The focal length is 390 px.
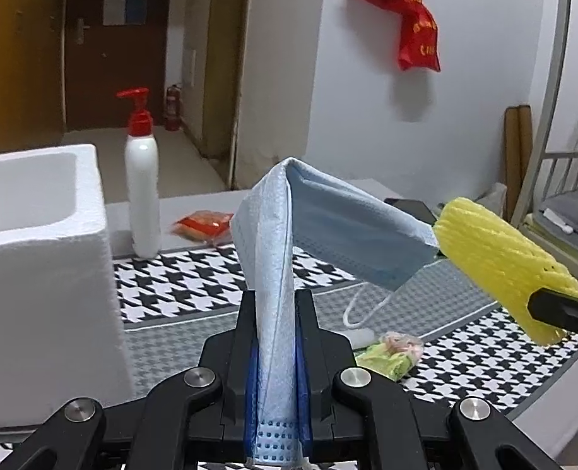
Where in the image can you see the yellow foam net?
(498, 254)

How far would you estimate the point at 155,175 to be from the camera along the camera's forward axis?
0.416 meters

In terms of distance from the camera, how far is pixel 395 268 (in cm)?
16.0

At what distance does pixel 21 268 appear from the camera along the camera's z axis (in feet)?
0.577

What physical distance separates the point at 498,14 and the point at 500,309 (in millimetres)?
1955

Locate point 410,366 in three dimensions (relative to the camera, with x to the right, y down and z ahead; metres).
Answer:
(0.105, 0.115, 0.314)

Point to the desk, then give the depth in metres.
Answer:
[178, 299], 0.397 metres

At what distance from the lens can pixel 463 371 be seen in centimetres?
34.1

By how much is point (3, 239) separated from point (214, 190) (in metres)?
2.385

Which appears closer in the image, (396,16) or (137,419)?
(137,419)

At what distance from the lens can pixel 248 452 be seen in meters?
0.075

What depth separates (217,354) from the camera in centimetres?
9.4

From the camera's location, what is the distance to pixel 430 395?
314 millimetres

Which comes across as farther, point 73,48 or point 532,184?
point 73,48

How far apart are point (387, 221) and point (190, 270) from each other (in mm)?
343

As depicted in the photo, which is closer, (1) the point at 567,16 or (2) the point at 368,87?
(1) the point at 567,16

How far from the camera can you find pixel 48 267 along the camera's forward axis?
18.4 cm

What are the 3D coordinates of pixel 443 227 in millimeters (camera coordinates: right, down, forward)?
(87, -3, 206)

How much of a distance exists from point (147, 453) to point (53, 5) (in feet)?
11.202

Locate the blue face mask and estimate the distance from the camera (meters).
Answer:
(336, 228), 0.140 meters
